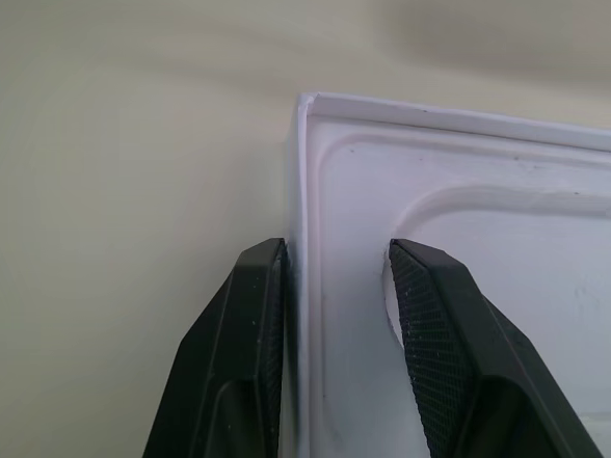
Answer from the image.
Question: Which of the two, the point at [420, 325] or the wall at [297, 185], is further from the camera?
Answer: wall at [297, 185]

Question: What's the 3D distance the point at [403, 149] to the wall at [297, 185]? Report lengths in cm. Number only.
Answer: 3.4

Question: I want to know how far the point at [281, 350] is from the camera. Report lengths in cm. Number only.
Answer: 7.3

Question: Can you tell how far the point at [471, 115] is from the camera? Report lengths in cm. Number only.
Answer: 11.3

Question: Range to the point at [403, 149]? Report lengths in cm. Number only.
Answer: 11.2

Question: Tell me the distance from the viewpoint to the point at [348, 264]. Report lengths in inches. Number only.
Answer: 3.9

